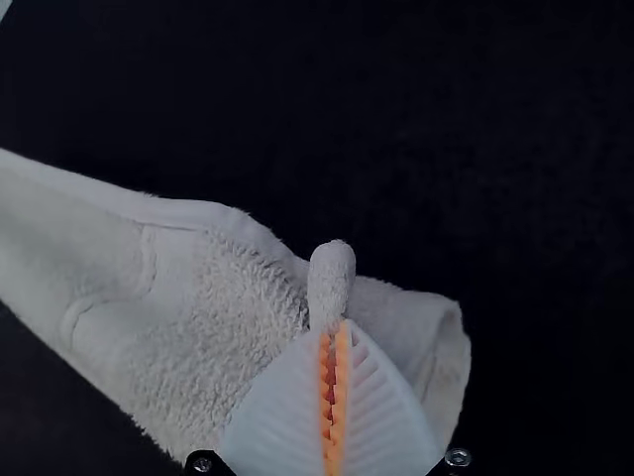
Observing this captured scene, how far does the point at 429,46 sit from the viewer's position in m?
0.225

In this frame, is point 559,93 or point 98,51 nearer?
point 559,93

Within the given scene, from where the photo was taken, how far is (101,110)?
0.332m

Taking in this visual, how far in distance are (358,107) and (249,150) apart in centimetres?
5.7

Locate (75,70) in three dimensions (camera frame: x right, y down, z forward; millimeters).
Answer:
(-196, -140, 370)

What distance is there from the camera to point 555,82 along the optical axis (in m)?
0.193

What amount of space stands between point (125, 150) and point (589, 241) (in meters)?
0.258

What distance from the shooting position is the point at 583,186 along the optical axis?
180mm

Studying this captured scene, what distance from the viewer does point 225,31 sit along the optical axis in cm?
29.1

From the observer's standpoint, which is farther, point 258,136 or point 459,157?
point 258,136

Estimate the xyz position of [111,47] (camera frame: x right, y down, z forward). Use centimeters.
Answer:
(-15.7, -14.8, 35.0)

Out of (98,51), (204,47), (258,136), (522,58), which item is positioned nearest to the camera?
(522,58)

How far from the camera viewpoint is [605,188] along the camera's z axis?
17.5 centimetres

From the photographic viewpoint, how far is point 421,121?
0.714 feet

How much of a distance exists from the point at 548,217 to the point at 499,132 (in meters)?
0.040

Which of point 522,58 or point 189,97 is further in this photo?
point 189,97

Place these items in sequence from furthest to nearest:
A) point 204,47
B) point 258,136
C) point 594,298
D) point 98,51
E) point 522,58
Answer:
point 98,51, point 204,47, point 258,136, point 522,58, point 594,298

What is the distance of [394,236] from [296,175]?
5.6 cm

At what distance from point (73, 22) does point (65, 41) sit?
0.84 inches

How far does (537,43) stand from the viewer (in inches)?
7.90

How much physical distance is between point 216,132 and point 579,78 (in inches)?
7.02

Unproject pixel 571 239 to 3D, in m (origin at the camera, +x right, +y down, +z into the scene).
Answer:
(0.088, -0.003, 0.178)

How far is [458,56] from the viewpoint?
0.217 meters
